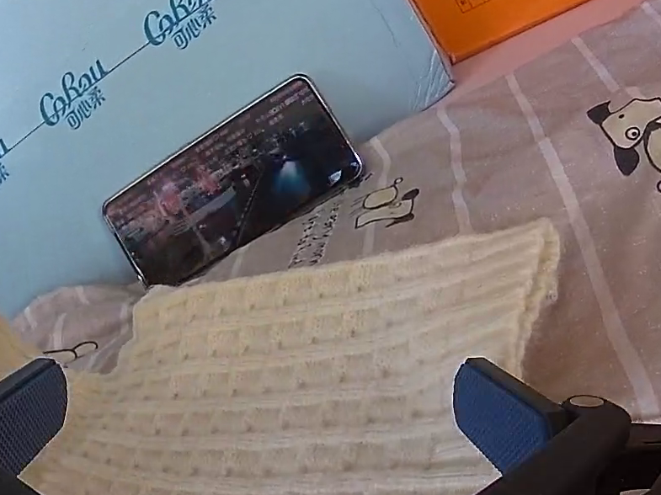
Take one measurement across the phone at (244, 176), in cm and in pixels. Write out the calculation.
True size ≈ 16.1 cm
Endpoints: (121, 249), (337, 122)
Size in the image = sqrt((337 - 121)^2 + (249 - 122)^2) = 251 px
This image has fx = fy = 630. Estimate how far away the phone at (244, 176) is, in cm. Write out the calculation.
Distance from the camera = focal length * true size / size in the image = 630 * 16.1 / 251 = 40.4 cm
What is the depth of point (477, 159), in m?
0.295
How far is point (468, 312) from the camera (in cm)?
17.8
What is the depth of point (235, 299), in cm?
27.3
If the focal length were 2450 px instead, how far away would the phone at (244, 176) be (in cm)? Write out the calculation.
Distance from the camera = focal length * true size / size in the image = 2450 * 16.1 / 251 = 157.2 cm
